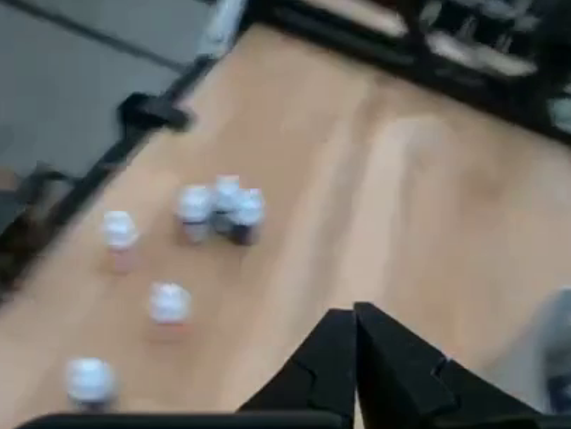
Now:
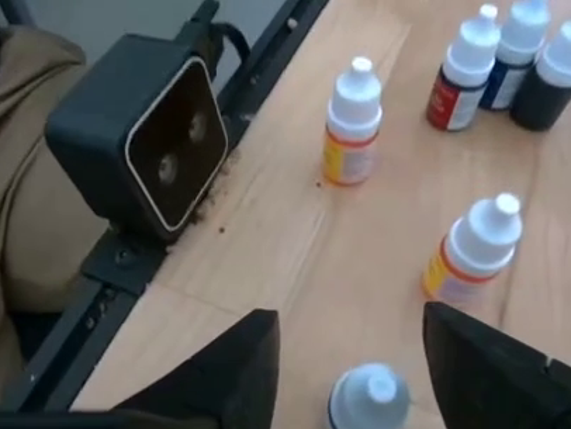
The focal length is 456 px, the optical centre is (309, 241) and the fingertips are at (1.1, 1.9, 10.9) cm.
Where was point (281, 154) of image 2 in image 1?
[82, 253]
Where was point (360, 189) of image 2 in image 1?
[126, 276]
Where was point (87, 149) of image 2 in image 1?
out of view
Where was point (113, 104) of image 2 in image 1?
out of view
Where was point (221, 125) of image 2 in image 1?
[43, 235]
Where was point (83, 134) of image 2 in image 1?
out of view
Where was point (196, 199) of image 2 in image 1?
[14, 277]
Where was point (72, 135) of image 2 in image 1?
out of view
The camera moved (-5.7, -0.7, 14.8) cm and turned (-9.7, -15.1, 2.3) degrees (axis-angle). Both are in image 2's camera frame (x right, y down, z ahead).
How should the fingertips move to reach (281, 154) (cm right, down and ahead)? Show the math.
In image 1: (82, 253)
Lens distortion: small
Corrected for the turn = (82, 253) rotated by (9.7, 15.1, -2.3) degrees = (215, 183)
Shift in x = 215 - 281 = -66 px
Pixels from centre = 215 - 309 = -94 px
Depth = (focal length * move right - pixels from centre * move ahead) / shift = (456 * (-5.7) - (-94) * 14.8) / (-66) = (-2599.2 - (-1391.2)) / (-66) = -1208 / (-66) = 18.3 cm
Right of the camera = (x - centre x) * depth / focal length = (281 - 309) * 18.3 / 456 = -1.1 cm
Down from the camera = (y - centre y) * depth / focal length = (154 - 241) * 18.3 / 456 = -3.5 cm
From the fingertips = (right, down, depth) - fingertips = (-1.1, -3.5, 18.3) - (1.1, 1.9, 10.9) = (-2.2, -5.4, 7.4) cm
Between the fingers? no
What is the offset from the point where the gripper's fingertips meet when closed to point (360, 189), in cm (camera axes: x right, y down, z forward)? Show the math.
In image 1: (126, 276)
Lens distortion: small
Corrected for the turn = (126, 276) rotated by (9.7, 15.1, -2.3) degrees = (255, 203)
Shift in x = 255 - 360 = -105 px
Pixels from centre = 255 - 309 = -54 px
Depth = (focal length * move right - pixels from centre * move ahead) / shift = (456 * (-5.7) - (-54) * 14.8) / (-105) = (-2599.2 - (-799.2)) / (-105) = -1800 / (-105) = 17.1 cm
Right of the camera = (x - centre x) * depth / focal length = (360 - 309) * 17.1 / 456 = 1.9 cm
Down from the camera = (y - centre y) * depth / focal length = (189 - 241) * 17.1 / 456 = -2.0 cm
From the fingertips = (right, down, depth) - fingertips = (1.9, -2.0, 17.1) - (1.1, 1.9, 10.9) = (0.8, -3.9, 6.2) cm
Between the fingers? no
